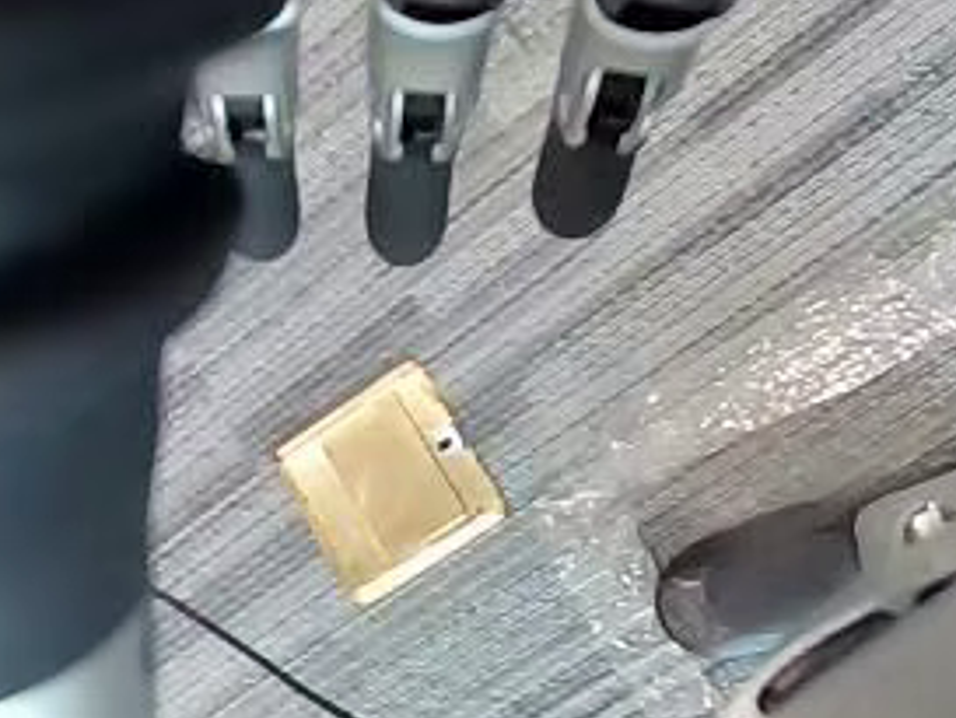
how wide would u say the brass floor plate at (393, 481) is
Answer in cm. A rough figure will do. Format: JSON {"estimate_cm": 12}
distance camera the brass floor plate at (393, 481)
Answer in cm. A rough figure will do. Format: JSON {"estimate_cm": 65}
